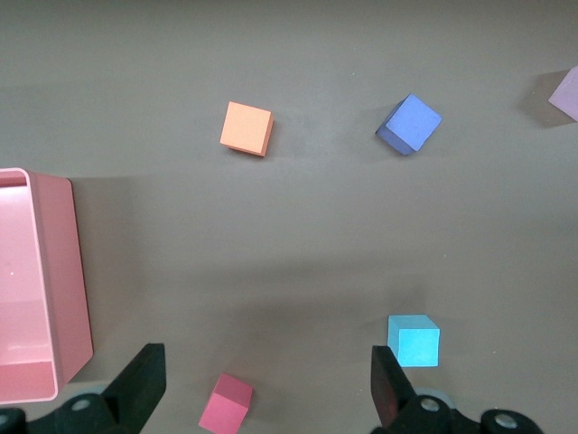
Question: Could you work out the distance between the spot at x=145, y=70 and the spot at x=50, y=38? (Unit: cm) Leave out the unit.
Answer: 15.3

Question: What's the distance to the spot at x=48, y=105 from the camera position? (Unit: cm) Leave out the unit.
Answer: 54.4

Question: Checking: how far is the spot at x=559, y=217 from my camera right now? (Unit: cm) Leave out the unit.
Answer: 56.1

